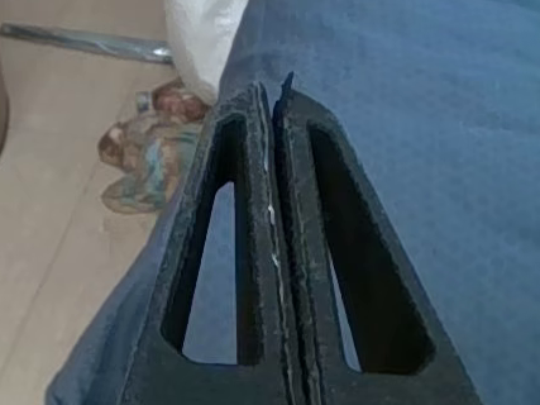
### What is the Euclidean distance between the surface at (65,190) and the surface at (525,176)?
[a] 736 mm
[b] 118 mm
[c] 400 mm
[d] 218 mm
a

### The surface at (382,32) is it farther from camera than the surface at (525,176)?
[a] Yes
[b] No
a

### Need the farther of the surface at (65,190) and the surface at (535,218) from the camera.
[a] the surface at (535,218)
[b] the surface at (65,190)
b

